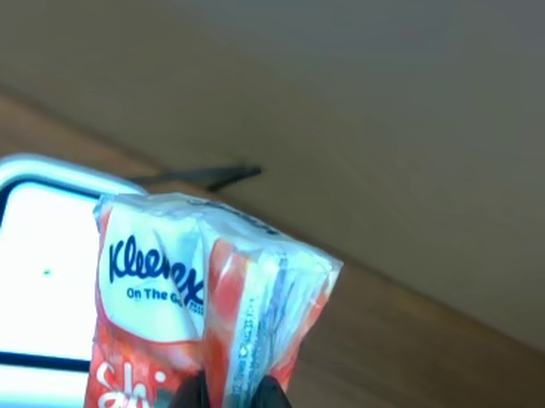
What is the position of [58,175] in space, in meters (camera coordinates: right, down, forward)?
(-0.102, -0.014, 0.222)

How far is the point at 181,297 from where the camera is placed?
9.8cm

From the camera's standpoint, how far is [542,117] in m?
0.287

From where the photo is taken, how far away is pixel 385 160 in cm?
33.2

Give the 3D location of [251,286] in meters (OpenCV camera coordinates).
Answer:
(-0.004, 0.014, 0.084)

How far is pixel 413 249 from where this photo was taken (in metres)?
0.421

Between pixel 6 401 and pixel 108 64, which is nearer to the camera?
pixel 6 401

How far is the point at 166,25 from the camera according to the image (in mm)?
261

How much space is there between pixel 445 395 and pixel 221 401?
43.2cm

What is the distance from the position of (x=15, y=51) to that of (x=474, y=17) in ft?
0.843

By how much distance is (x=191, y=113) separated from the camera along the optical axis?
1.034 feet

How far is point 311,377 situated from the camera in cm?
37.0

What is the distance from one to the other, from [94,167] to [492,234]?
30.8 cm

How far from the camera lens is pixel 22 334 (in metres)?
0.202

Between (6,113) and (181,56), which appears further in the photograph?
(6,113)

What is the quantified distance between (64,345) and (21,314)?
0.079 ft

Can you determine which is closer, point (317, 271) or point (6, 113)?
point (317, 271)

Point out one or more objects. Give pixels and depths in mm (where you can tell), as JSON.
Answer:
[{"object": "tissue pack", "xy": [185, 314], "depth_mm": 97}, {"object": "scanner", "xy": [0, 306], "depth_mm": 199}, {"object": "thin dark cable", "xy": [206, 176]}]
